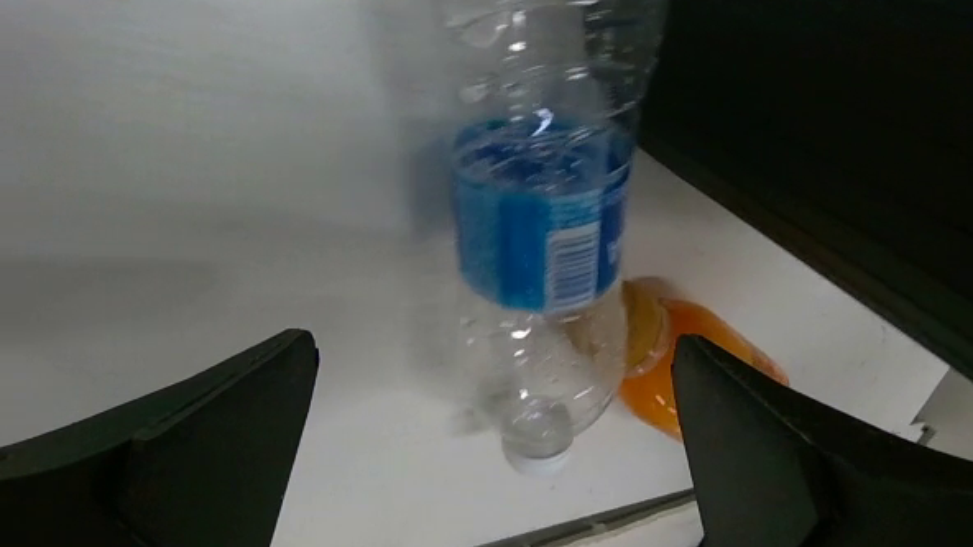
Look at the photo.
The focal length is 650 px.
How far would the fingers have to move in a straight line to touch the orange bottle near (659, 321)?
about 15.5 centimeters
How far would the fingers have to move in a straight line to touch the blue-labelled bottle near (543, 13)?
about 8.2 centimeters
